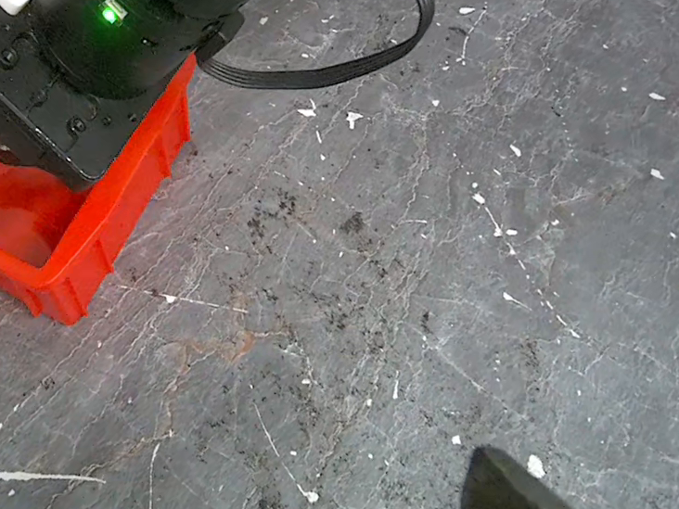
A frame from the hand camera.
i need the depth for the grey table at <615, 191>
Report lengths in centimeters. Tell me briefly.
The grey table at <615, 191> appears at a camera distance of 35.6 cm.
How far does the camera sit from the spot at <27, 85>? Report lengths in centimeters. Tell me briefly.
From the lens, the spot at <27, 85> is about 18.9 cm away.
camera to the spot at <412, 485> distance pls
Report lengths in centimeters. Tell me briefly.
The depth of the spot at <412, 485> is 27.2 cm.
